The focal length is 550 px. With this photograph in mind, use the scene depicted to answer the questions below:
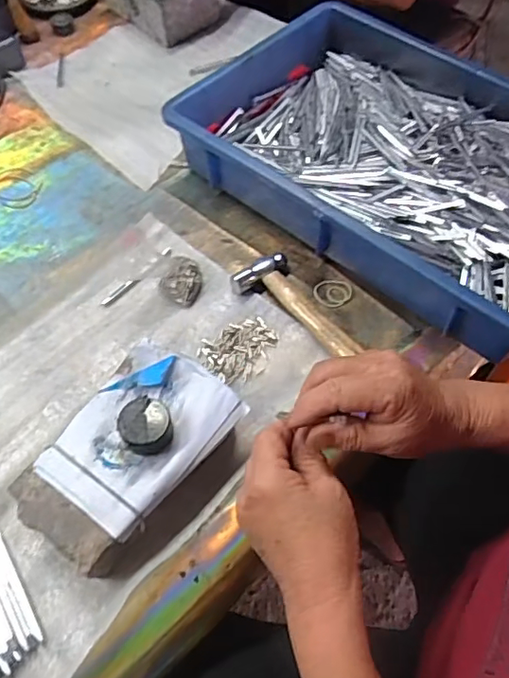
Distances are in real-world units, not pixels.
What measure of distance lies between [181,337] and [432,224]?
0.257m

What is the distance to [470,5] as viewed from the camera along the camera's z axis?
5.529ft

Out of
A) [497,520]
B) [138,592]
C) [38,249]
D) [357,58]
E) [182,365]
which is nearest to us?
[138,592]

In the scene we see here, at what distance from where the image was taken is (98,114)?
2.219 ft

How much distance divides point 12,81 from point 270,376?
0.506 meters

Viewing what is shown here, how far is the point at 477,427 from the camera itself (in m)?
0.346

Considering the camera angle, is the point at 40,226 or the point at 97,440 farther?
the point at 40,226

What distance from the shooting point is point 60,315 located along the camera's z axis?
0.525 metres

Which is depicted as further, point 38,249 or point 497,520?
point 38,249

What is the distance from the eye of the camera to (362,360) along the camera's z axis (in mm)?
340

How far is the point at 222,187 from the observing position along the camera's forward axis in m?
0.607

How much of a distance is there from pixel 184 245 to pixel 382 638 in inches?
15.93

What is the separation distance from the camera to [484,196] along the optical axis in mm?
523

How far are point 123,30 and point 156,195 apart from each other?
30.8 cm

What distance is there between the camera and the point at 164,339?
511mm

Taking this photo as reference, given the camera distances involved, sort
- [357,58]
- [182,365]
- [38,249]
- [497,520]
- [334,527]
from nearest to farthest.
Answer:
[334,527], [182,365], [497,520], [38,249], [357,58]

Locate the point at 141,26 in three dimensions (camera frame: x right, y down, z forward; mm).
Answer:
(-152, -419, 766)

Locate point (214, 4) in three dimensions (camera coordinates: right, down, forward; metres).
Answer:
(-0.054, -0.451, 0.766)

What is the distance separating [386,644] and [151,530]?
8.64 inches

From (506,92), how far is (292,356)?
361 millimetres

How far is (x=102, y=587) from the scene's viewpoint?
392mm

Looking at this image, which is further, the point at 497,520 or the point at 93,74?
the point at 93,74

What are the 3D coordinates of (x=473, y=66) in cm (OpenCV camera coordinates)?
(23.0, -28.4, 58.5)
